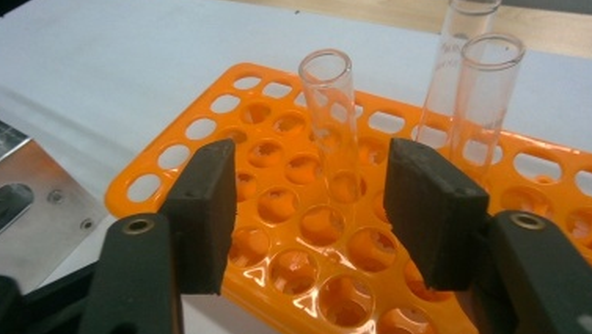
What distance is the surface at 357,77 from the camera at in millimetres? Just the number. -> 274
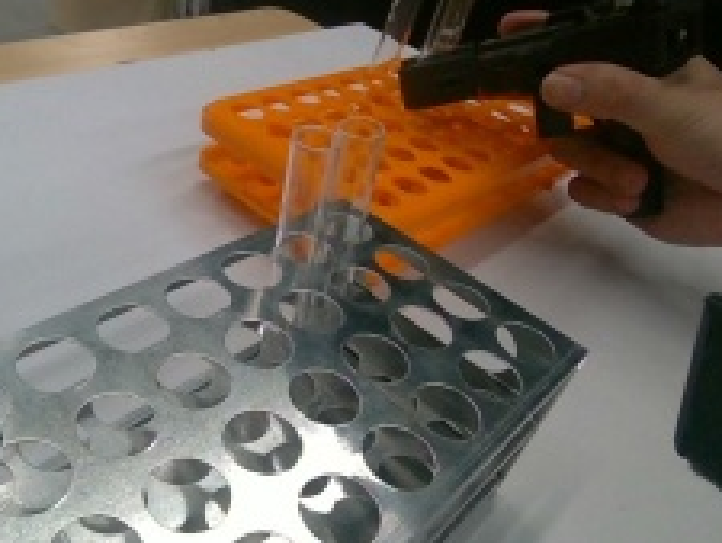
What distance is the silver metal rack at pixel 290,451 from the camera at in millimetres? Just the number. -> 161
